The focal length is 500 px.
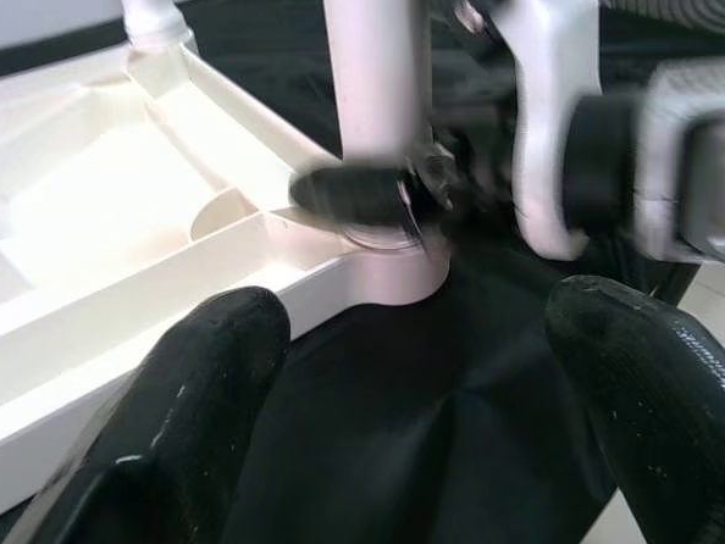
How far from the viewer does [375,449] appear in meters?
0.191

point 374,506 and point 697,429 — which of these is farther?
point 374,506

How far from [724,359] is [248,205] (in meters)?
0.212

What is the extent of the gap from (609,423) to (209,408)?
0.061m

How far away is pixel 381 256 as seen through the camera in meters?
0.217

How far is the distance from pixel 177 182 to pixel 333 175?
0.149m

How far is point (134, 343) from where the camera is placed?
21.2cm

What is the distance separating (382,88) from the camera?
186 millimetres

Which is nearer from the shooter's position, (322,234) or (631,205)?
(631,205)

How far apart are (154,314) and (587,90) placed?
18.4 cm

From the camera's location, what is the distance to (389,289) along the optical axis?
9.16 inches

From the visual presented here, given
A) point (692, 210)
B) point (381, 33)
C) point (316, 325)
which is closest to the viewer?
point (692, 210)

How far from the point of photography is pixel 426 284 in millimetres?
236

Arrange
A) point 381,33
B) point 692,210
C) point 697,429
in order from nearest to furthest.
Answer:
point 697,429 → point 692,210 → point 381,33

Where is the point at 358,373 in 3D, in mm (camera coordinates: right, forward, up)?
(-2, 212, -43)

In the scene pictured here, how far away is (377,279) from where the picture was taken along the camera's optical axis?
0.229m

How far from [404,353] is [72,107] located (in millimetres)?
296

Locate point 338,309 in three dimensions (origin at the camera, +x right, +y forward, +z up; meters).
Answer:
(-0.011, 0.236, -0.018)

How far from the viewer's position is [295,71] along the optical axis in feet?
1.407

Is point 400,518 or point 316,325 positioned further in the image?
point 316,325

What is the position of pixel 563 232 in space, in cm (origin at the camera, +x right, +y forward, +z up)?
(6.0, 14.7, 1.2)

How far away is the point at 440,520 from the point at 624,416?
4.92 inches

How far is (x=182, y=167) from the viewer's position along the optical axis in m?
0.309
